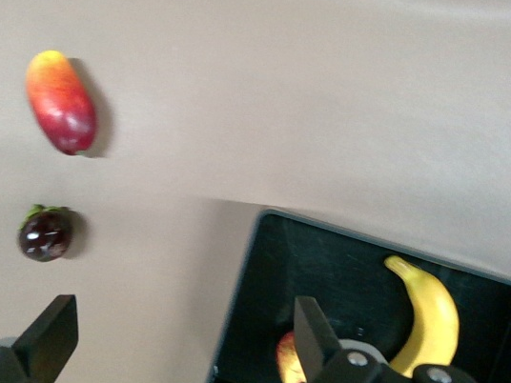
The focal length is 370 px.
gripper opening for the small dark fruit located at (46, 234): 57 millimetres
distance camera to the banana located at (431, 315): 383 millimetres
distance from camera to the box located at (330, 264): 425 millimetres
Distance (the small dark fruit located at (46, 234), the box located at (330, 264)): 326 millimetres
